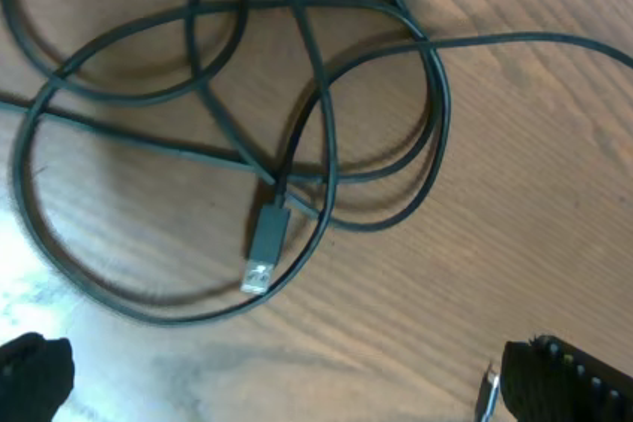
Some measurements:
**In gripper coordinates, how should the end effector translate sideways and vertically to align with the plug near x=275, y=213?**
It's 0.7 cm to the left and 3.7 cm down in the gripper's frame.

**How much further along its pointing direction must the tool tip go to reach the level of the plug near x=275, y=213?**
Approx. 12.8 cm.

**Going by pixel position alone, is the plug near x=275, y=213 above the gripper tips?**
Yes.

